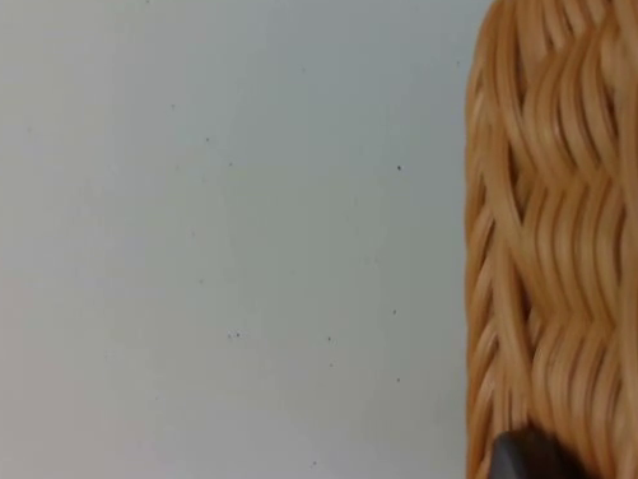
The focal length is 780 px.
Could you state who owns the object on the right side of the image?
The photograph does not show who owns that object, so this cannot be determined.

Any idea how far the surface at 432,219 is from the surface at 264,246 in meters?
0.067

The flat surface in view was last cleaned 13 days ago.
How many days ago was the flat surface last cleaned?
13 days ago.

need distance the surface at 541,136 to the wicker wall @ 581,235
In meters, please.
0.016

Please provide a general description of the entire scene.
A plain, pale grey surface scattered with small dark specks fills most of the view. Along the right side is a tan, woven wicker object with a braided edge. A dark, blurred shape, probably part of the gripper, is visible at the bottom near the right.

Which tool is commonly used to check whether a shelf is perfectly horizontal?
A spirit level.

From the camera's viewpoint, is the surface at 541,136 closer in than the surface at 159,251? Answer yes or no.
yes

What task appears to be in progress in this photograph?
The gripper appears to be positioned at a woven wicker object, possibly to handle it or reach into it, although the exact task is unclear.

